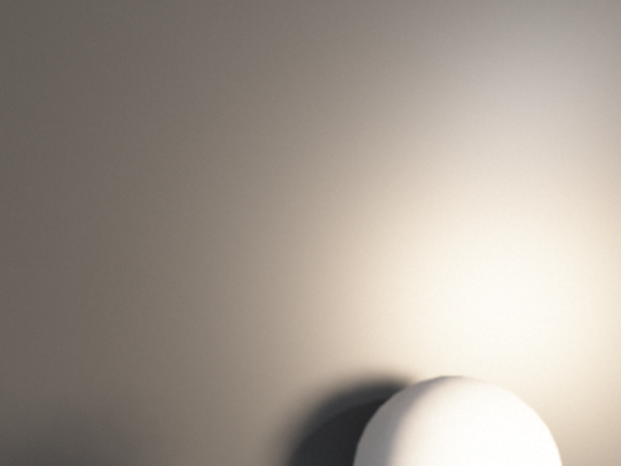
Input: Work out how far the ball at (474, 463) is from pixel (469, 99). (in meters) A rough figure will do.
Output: Close to 0.12 meters.
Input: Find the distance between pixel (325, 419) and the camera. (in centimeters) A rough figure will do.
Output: About 21 centimeters.
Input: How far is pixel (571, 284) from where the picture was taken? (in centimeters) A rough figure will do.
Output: Roughly 23 centimeters from the viewpoint.
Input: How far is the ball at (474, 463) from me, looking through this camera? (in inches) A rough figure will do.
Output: Roughly 6 inches from the viewpoint.
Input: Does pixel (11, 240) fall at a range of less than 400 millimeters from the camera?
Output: Yep.
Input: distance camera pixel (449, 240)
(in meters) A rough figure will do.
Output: I'd estimate 0.23 meters.
